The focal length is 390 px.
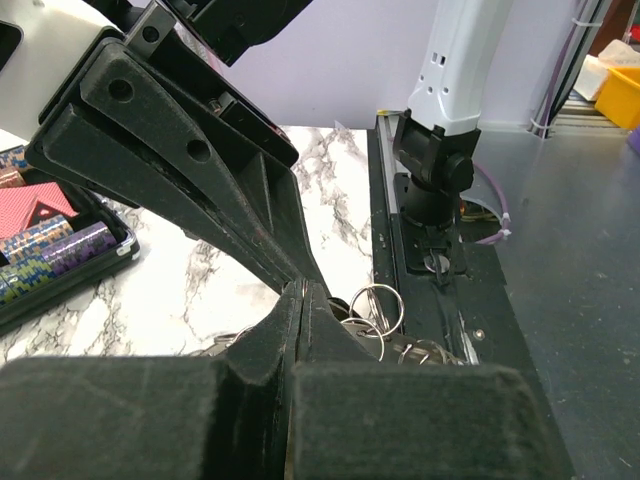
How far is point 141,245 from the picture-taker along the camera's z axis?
475mm

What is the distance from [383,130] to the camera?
2.314 feet

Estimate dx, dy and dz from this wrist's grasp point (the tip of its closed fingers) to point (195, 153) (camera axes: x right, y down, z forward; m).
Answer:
(-0.043, -0.054, 0.002)

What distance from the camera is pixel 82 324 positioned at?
1.284ft

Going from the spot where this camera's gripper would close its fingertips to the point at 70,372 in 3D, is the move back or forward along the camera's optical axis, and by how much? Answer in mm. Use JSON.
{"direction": "back", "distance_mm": 116}

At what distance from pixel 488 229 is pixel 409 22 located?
36.2cm

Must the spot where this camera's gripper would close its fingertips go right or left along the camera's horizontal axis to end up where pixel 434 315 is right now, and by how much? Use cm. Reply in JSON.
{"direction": "right", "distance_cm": 12.5}

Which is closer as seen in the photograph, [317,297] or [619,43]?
[317,297]

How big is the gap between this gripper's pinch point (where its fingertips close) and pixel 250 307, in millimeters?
280

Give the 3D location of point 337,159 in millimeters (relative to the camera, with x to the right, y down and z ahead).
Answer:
(24, -137, 632)

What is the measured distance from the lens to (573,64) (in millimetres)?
625

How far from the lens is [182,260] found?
460 millimetres

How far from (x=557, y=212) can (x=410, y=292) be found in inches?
10.85

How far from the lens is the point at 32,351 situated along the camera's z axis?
14.51 inches

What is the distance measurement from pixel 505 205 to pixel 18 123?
0.545 m

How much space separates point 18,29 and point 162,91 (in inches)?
1.96

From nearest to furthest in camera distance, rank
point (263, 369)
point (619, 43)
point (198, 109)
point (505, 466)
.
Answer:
point (505, 466)
point (263, 369)
point (198, 109)
point (619, 43)

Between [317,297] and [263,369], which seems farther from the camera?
[317,297]

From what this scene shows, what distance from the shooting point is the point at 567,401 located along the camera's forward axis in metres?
0.350

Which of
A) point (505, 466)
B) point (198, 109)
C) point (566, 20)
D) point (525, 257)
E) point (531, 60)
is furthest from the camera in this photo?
point (531, 60)

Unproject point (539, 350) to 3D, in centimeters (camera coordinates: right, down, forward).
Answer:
(21.6, 10.6, 38.7)

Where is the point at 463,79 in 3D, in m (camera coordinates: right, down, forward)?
(0.131, -0.154, 0.363)

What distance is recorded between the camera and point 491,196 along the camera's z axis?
0.572 m

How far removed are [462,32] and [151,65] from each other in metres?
0.293

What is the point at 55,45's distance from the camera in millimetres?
138

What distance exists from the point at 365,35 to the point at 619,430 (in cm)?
61.9

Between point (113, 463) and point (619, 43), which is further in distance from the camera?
point (619, 43)
